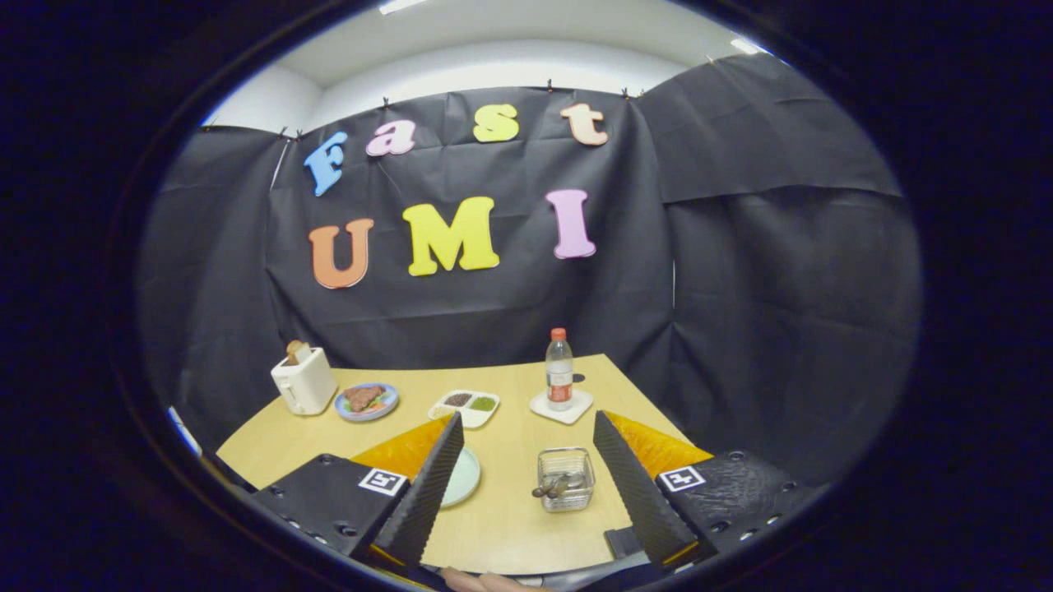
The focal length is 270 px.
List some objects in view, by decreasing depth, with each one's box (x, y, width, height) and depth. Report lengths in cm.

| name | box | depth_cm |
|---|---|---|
| yellow letter | [403, 197, 96, 79] | 93.0 |
| orange letter | [560, 104, 48, 42] | 86.1 |
| orange letter | [308, 219, 65, 70] | 83.6 |
| yellow letter | [473, 104, 46, 38] | 83.5 |
| white square plate | [530, 388, 63, 37] | 61.1 |
| blue plate | [334, 383, 65, 39] | 61.0 |
| cooked meat | [345, 385, 38, 27] | 56.2 |
| plastic bottle | [545, 328, 28, 83] | 55.6 |
| white divided sauce dish | [428, 390, 72, 39] | 55.2 |

